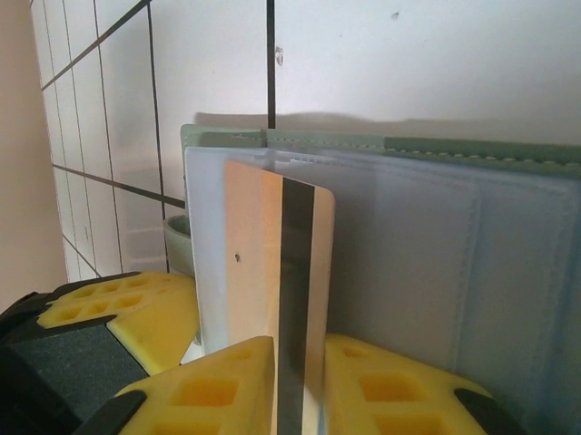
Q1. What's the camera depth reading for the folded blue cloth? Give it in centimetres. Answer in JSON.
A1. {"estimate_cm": null}

